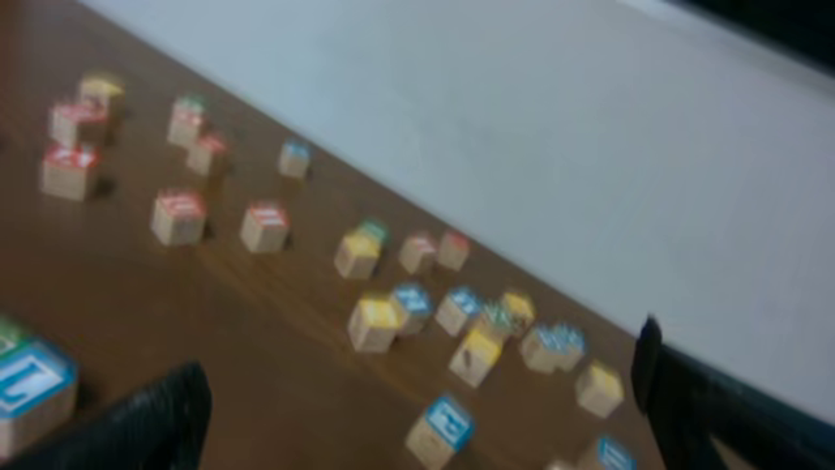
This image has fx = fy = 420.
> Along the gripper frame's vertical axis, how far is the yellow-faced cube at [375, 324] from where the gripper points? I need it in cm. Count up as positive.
-13.7
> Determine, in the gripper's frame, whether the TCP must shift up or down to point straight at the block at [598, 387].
down
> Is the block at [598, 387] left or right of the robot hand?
right
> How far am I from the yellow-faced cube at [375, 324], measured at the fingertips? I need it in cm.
25.1
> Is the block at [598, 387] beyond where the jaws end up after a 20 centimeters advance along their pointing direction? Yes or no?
yes
